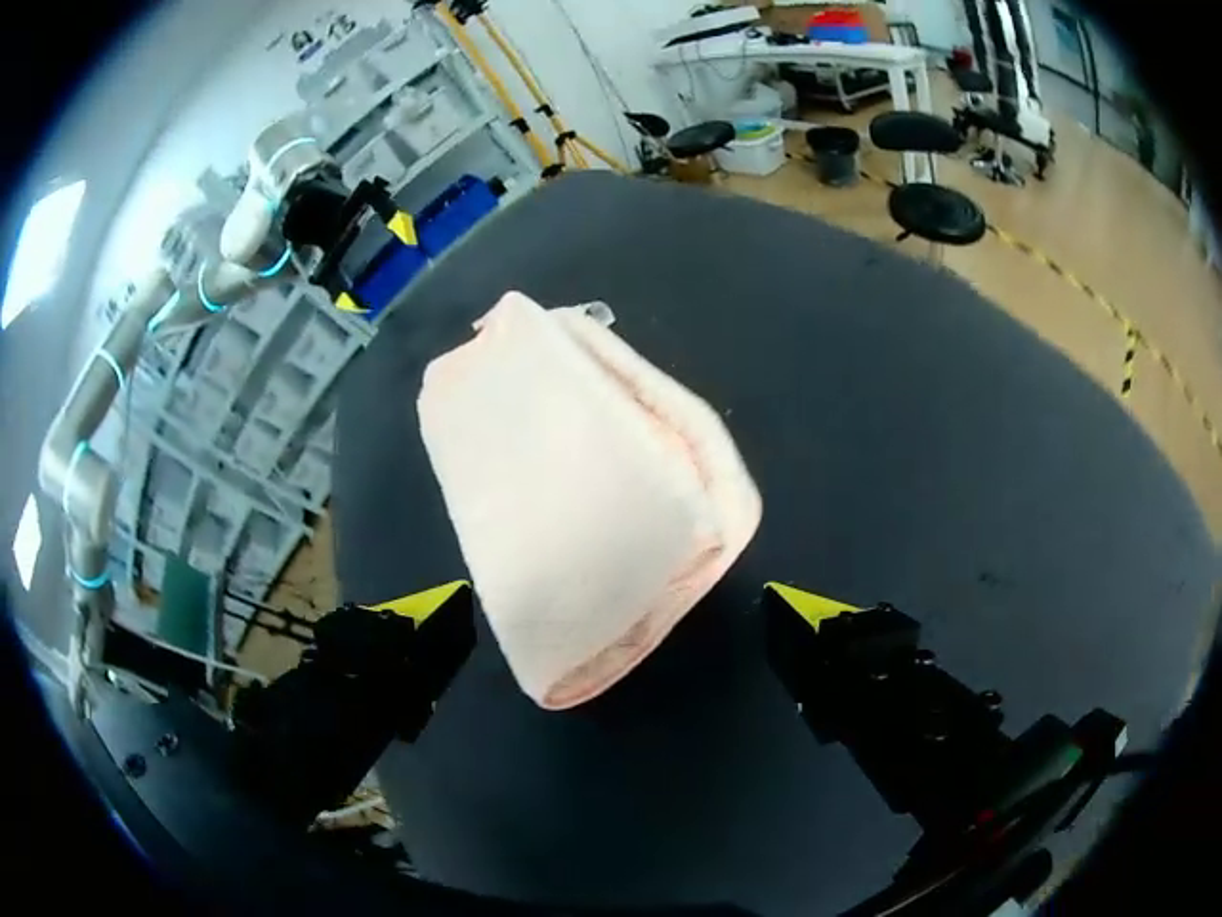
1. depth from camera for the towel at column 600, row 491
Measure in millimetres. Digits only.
239
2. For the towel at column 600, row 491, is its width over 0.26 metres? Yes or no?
No
